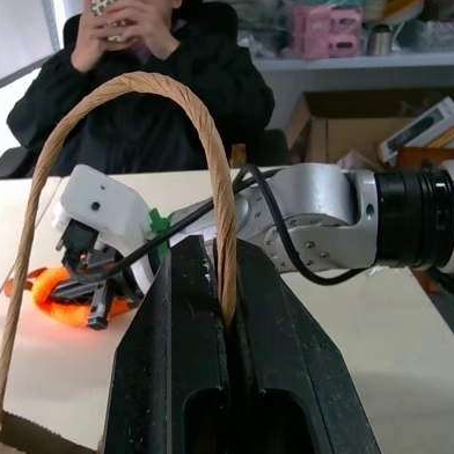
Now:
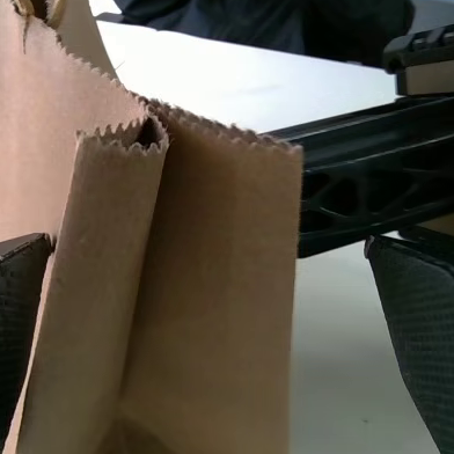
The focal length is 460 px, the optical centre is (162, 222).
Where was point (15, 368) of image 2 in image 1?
on the gripper
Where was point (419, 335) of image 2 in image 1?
on the gripper
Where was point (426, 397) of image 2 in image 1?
on the gripper
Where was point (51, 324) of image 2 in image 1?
out of view
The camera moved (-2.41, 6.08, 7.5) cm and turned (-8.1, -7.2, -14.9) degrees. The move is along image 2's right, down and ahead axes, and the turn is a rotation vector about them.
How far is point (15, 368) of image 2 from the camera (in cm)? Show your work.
In image 1: it moves with the camera, so can't triangulate
Estimated depth ≈ 7.8 cm
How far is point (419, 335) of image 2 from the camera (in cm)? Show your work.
In image 1: it moves with the camera, so can't triangulate
Estimated depth ≈ 7.9 cm
